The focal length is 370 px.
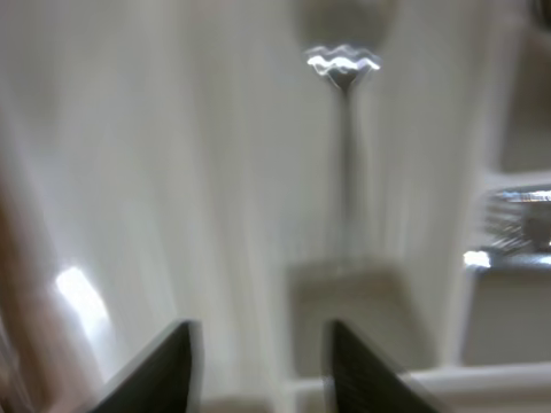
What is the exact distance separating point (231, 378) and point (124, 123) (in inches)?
7.01

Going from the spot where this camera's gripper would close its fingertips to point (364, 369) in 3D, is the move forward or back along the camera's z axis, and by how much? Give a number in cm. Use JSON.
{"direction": "back", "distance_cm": 2.8}

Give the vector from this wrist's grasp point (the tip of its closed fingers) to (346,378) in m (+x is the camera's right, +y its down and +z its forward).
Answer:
(0.017, -0.001, -0.025)

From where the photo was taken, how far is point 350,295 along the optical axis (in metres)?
0.220

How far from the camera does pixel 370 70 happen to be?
166mm

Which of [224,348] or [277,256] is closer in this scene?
[277,256]

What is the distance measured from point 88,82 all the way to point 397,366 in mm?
203

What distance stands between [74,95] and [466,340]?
253 mm

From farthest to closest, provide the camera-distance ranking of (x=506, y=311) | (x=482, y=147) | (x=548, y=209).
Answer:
(x=506, y=311) > (x=548, y=209) > (x=482, y=147)

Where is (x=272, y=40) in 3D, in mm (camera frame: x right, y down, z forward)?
(-1, -72, 162)

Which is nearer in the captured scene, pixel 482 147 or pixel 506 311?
pixel 482 147

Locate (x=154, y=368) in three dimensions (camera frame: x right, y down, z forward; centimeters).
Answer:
(-2.2, 3.0, 6.7)

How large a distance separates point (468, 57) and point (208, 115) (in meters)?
0.117

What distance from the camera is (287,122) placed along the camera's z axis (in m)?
0.177

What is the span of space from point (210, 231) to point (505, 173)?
15.1 centimetres

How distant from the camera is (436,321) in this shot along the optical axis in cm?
18.9

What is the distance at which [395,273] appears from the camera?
0.694ft

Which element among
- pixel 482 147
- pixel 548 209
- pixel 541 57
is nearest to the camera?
pixel 541 57

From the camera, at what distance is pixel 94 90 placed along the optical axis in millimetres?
172

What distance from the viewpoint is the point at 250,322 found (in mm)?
230

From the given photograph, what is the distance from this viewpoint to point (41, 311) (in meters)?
0.227

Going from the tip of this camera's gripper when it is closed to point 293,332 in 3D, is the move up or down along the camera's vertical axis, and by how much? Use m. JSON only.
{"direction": "down", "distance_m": 0.045}

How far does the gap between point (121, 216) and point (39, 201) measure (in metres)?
0.044

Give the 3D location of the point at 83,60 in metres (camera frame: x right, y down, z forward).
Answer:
(-0.088, -0.067, 0.166)

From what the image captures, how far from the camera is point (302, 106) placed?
0.174m

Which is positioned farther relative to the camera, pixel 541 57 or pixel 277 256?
pixel 277 256

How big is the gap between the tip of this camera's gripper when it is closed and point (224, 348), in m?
0.159
